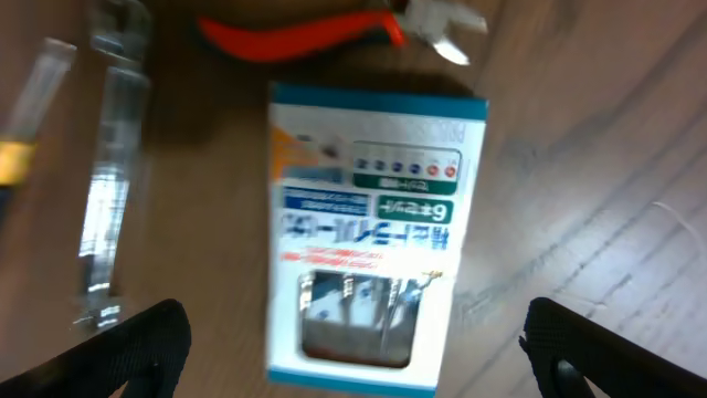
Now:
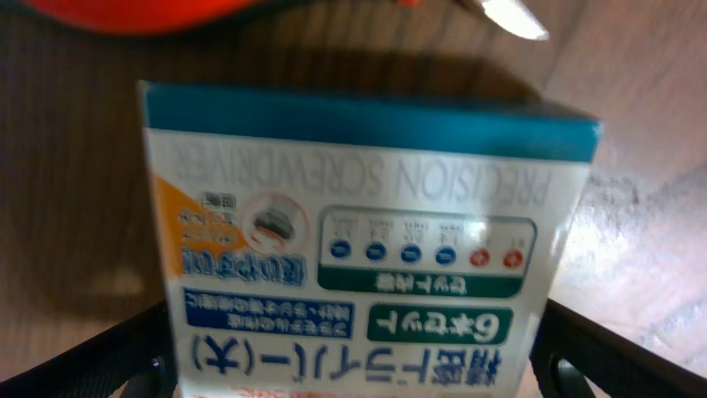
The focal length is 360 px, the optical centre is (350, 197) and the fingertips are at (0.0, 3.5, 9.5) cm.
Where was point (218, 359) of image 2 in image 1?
[295, 228]
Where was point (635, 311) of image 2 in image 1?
[545, 228]
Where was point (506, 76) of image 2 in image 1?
[455, 83]
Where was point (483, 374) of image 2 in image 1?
[439, 242]
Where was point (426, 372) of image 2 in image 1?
[408, 239]
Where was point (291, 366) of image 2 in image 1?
[334, 232]
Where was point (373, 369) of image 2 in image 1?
[379, 236]
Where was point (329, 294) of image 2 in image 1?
[356, 189]
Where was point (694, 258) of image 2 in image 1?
[575, 191]
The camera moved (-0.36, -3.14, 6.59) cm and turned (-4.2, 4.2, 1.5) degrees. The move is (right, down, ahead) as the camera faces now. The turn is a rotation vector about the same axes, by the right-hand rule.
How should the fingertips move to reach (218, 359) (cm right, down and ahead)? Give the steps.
Match in image 1: (295, 228)
Lens distortion: small
Without the rotation = (295, 228) rotated by (4.2, -4.2, -1.5) degrees = (268, 204)
Disparity in y = 204 - 359 = -155 px
Pixels from centre = 204 - 197 = 7 px
Depth = (focal length × move down - pixels from centre × move ahead) / disparity = (360 × (-3.14) - 7 × 6.59) / (-155) = (-1130.4 - 46.13) / (-155) = -1176.53 / (-155) = 7.6 cm
Right of the camera = (x - centre x) × depth / focal length = (218 - 350) × 7.6 / 360 = -2.8 cm
Down from the camera = (y - centre y) × depth / focal length = (359 - 197) × 7.6 / 360 = 3.4 cm
From the fingertips = (right, down, depth) - fingertips = (-2.8, 3.4, 7.6) - (0.0, 3.5, 9.5) = (-2.8, -0.1, -1.9) cm
Is that point where the fingertips would close? maybe
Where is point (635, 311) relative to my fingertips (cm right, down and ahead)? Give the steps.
Match in image 1: (545, 228)
Lens distortion: small
Without the rotation = (545, 228) rotated by (4.2, -4.2, -1.5) degrees = (512, 196)
Disparity in x = 512 - 635 = -123 px
Pixels from centre = 512 - 350 = 162 px
Depth = (focal length × move right - pixels from centre × move ahead) / disparity = (360 × (-0.36) - 162 × 6.59) / (-123) = (-129.6 - 1067.58) / (-123) = -1197.18 / (-123) = 9.7 cm
Right of the camera ≈ 7.9 cm
Down from the camera ≈ 3.1 cm
From the fingertips = (right, down, depth) - fingertips = (7.9, 3.1, 9.7) - (0.0, 3.5, 9.5) = (7.9, -0.4, 0.2) cm
Is that point where the fingertips would close? no
